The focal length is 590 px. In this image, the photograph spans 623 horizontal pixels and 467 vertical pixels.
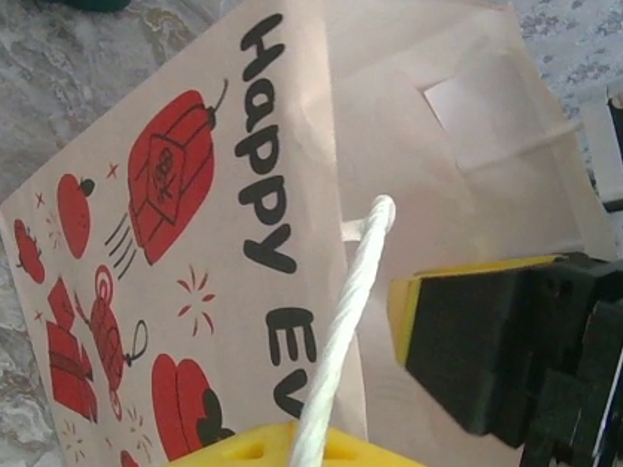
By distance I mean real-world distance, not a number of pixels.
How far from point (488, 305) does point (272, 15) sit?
116mm

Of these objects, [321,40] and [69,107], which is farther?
[69,107]

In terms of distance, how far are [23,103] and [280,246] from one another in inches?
11.27

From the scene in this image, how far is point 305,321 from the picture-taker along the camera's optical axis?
141 millimetres

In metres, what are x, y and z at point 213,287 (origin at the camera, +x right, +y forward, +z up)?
(-0.029, 0.170, -0.016)

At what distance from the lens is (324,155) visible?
5.53 inches

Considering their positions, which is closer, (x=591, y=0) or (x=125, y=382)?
(x=125, y=382)

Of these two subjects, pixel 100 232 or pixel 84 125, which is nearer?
pixel 100 232

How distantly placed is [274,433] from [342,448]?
0.011 meters

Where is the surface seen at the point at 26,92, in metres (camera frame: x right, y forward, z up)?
(-0.182, 0.360, 0.089)

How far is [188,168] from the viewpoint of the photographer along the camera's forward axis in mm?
176

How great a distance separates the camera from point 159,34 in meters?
0.441

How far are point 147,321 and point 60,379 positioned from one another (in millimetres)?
127

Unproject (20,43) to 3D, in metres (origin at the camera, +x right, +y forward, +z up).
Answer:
(-0.189, 0.365, 0.123)

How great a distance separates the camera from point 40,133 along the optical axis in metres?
0.360

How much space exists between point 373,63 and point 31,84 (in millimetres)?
247

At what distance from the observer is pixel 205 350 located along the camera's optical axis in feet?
0.574

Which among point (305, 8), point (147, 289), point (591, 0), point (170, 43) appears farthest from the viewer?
point (591, 0)

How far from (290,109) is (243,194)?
0.028 meters

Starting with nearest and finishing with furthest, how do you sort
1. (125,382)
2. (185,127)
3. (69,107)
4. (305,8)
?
(305,8), (185,127), (125,382), (69,107)

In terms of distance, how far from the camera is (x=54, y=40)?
1.250ft

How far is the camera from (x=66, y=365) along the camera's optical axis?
279 millimetres

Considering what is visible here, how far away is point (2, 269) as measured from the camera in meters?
0.326
